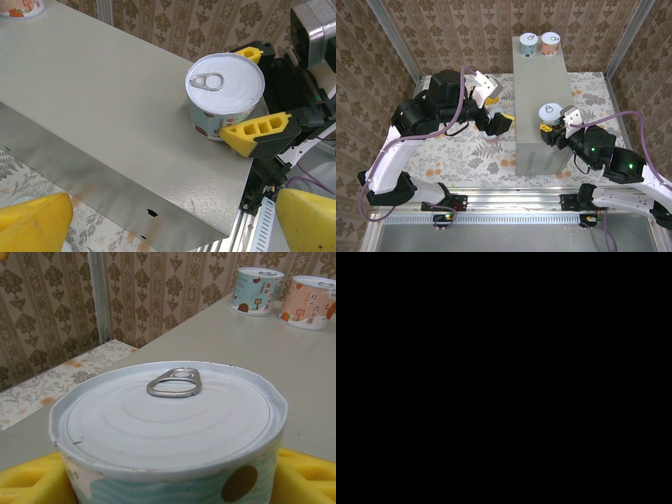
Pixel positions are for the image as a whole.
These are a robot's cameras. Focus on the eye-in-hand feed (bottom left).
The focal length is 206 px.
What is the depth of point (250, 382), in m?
0.080
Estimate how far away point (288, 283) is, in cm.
52.9
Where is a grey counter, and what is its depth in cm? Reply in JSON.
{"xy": [225, 341], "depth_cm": 26.5}
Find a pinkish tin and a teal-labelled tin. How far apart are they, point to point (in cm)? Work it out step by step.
Pinkish tin: pixel (312, 302), depth ≈ 29.6 cm
Teal-labelled tin: pixel (168, 425), depth ≈ 6.2 cm
Difference across the image ≈ 24.4 cm
Depth difference = 29.6 - 6.2 = 23.4 cm
Total distance = √(difference across the image² + depth difference²) = √(24.4² + 23.4²) = 33.8 cm
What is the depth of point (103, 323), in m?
0.970
